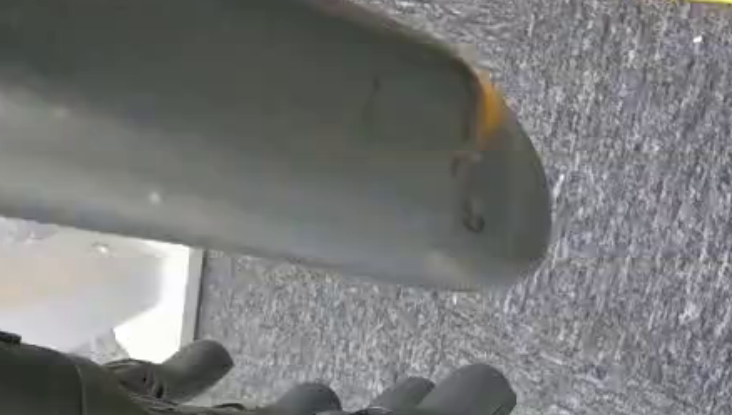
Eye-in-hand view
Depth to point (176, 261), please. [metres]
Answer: 1.153
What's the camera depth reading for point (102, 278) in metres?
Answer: 1.083
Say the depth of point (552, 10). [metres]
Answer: 0.655
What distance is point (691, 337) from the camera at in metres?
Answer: 0.595
